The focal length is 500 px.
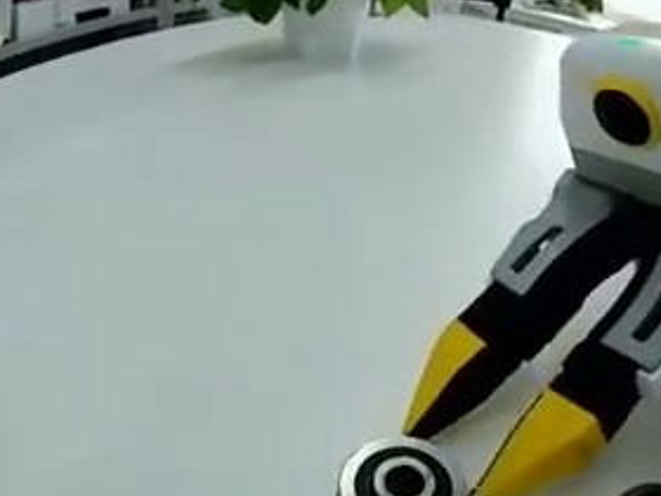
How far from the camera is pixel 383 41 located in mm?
974

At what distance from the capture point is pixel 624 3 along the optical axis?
161.47 inches

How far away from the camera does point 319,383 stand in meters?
0.21

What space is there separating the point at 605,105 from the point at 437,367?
0.367 feet

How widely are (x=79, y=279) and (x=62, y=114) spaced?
39.4cm

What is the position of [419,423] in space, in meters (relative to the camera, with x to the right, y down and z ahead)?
(0.031, 0.065, 0.174)

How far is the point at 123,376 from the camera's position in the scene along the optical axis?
0.681 ft

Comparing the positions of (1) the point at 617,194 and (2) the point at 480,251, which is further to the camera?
(2) the point at 480,251

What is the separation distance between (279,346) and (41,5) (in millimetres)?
2450

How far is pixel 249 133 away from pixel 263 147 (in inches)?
1.64

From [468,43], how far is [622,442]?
107.3 cm

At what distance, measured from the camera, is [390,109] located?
1.785ft

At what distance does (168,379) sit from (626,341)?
0.18 metres

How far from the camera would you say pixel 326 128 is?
48.0cm

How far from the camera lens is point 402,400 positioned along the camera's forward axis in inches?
7.85

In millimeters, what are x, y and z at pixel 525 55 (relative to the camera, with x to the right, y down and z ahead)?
(419, -444, 1008)

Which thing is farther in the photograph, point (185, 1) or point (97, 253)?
point (185, 1)

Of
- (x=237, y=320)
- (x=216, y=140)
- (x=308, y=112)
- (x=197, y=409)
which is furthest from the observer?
(x=308, y=112)

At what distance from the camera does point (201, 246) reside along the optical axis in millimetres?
296

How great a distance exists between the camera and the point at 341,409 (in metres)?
0.20

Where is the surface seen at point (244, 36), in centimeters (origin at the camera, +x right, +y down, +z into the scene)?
(-19.7, -44.4, 98.7)

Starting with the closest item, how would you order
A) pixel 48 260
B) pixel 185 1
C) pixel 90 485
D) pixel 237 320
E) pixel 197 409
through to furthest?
pixel 90 485
pixel 197 409
pixel 237 320
pixel 48 260
pixel 185 1

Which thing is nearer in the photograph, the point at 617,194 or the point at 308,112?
the point at 617,194
